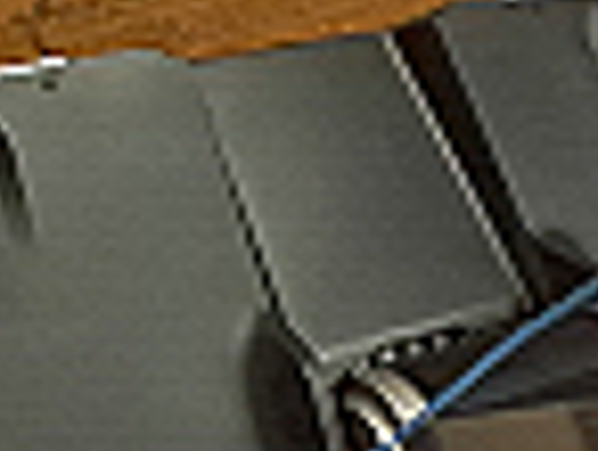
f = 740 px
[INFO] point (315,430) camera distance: 41.2 centimeters
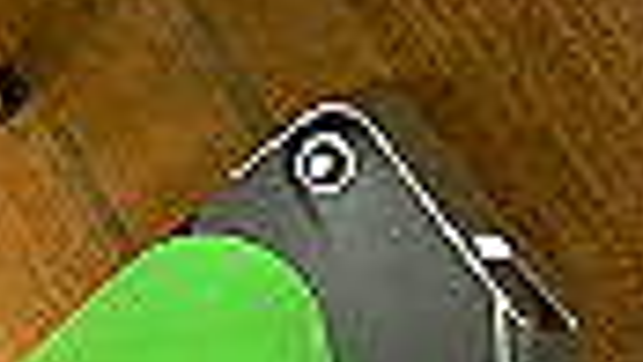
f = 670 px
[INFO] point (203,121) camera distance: 100.0 centimeters
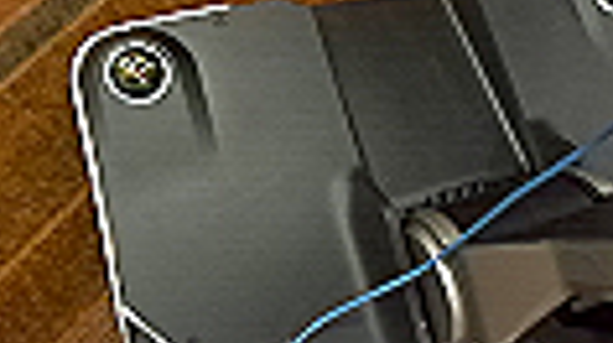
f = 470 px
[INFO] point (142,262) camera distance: 40.0 centimeters
